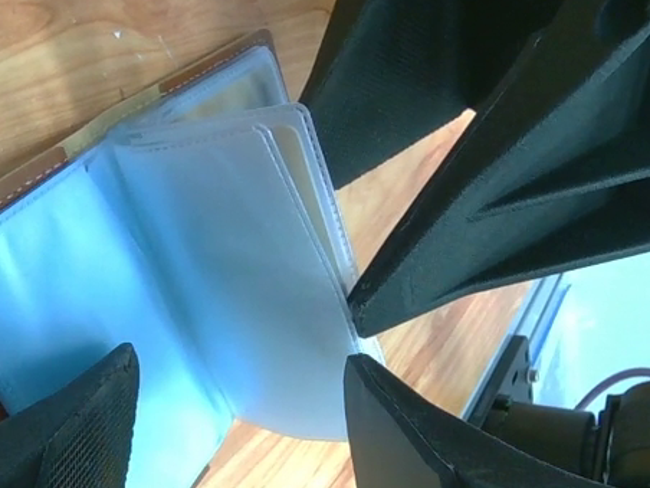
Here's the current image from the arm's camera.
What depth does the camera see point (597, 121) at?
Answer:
Approx. 14 cm.
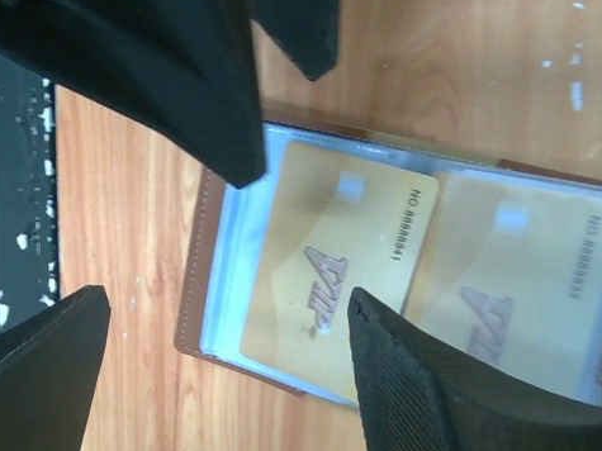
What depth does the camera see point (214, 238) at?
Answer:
Approx. 22 cm.
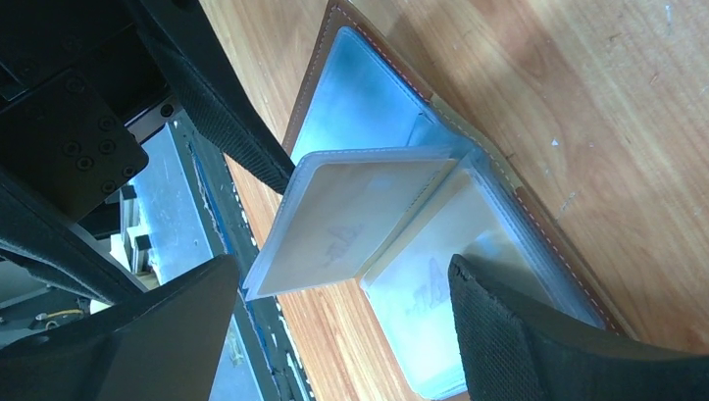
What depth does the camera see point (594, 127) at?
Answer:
Approx. 12 cm.
